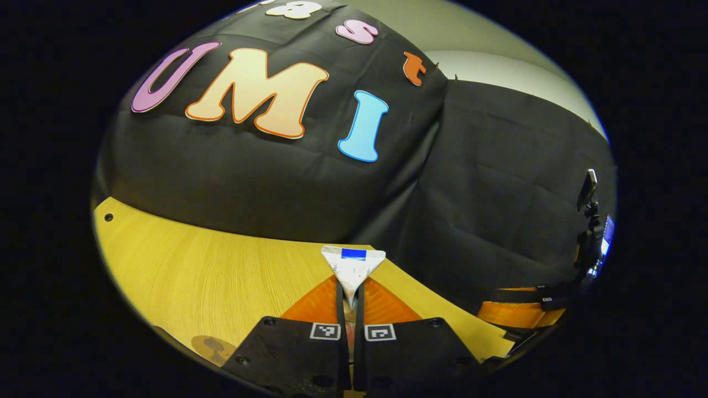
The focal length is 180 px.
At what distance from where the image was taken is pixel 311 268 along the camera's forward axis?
416mm

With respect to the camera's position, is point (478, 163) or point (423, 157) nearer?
point (478, 163)

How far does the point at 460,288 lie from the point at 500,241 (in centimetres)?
26.6

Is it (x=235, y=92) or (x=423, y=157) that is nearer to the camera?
(x=235, y=92)

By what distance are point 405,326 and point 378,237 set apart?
69.3cm

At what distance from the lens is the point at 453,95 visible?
67.7 centimetres

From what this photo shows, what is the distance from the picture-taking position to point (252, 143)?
390mm

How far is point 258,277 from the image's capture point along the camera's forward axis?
0.985 ft

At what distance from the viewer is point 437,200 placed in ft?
2.304

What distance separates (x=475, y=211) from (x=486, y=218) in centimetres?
5.5

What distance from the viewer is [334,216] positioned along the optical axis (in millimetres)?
607

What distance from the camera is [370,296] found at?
101 mm

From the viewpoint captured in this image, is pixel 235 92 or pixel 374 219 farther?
pixel 374 219

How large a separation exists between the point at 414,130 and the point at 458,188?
34.2 centimetres

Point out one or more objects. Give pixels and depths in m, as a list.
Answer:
- white toothpaste (352, 270): 0.124 m

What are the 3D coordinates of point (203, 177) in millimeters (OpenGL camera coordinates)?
(-399, 83, -339)

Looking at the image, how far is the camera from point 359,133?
1.824ft

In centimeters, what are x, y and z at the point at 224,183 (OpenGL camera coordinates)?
(-34.9, 6.4, -38.1)
